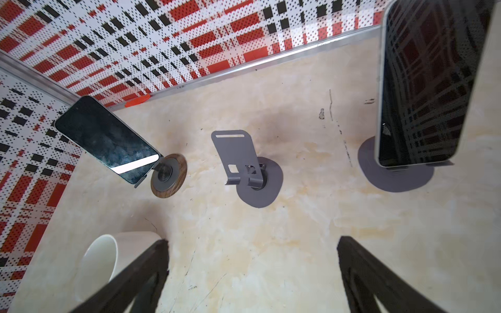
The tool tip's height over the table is 7.2 inches.
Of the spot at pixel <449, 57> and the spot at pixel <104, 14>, the spot at pixel <104, 14> is higher.
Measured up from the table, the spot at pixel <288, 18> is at 1.5 inches.
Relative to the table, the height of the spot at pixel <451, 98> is 4.2 inches.
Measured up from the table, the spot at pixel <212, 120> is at 0.0 inches.
